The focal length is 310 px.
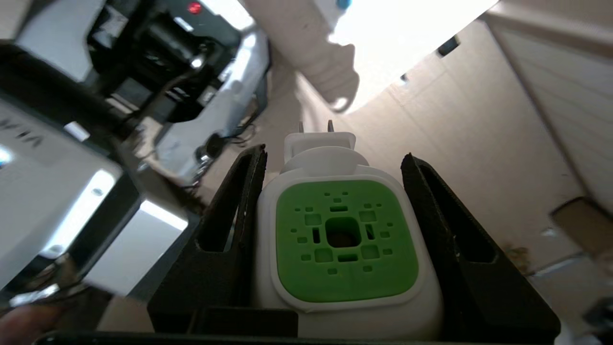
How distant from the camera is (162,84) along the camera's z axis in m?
0.806

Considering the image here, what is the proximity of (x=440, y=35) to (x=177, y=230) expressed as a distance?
337 mm

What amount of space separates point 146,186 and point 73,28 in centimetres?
66.1

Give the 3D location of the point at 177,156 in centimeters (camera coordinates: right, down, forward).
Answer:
(-39.9, -5.2, 93.9)

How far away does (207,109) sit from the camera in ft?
2.885

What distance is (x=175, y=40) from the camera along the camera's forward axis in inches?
30.41

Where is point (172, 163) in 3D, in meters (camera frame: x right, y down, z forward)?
(-0.418, -0.033, 0.945)

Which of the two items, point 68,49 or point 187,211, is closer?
point 187,211

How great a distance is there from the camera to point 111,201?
310 millimetres

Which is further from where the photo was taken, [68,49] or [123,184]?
[68,49]

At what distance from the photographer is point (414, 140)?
3.668 feet

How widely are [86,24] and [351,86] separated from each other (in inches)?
29.26

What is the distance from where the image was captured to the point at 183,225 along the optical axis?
339 mm

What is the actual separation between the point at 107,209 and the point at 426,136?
1.023 metres

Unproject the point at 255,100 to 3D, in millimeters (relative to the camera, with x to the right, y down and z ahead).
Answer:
(-148, -206, 866)

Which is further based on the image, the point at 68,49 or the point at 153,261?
the point at 68,49

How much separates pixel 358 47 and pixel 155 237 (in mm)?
285

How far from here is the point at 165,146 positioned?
3.034 feet

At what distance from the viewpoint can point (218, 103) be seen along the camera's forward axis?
870mm

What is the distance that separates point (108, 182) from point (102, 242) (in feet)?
0.201

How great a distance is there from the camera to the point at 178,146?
0.925 meters
